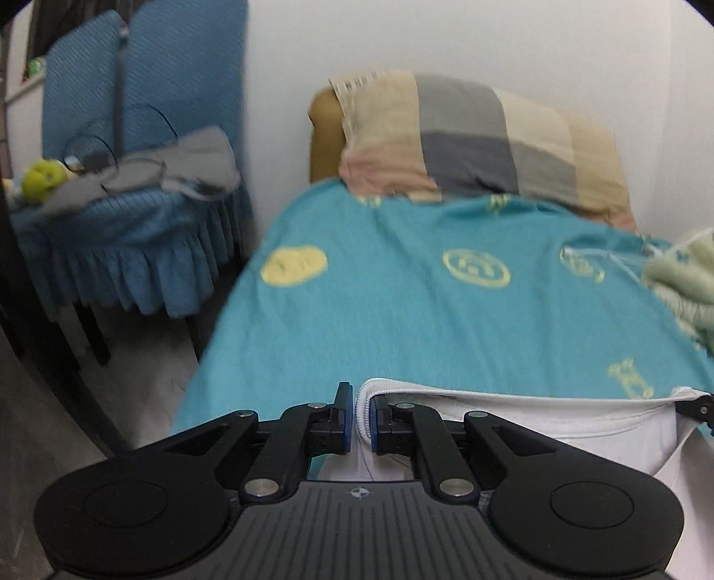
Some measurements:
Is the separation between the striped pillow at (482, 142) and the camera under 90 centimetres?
Yes.
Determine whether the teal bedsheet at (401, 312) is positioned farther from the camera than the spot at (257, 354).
Yes.
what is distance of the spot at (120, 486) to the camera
Roughly 5 centimetres.
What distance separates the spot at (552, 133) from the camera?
Roughly 52 centimetres.
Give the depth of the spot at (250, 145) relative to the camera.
Roughly 78 centimetres.
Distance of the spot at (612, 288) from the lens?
Roughly 31 centimetres.
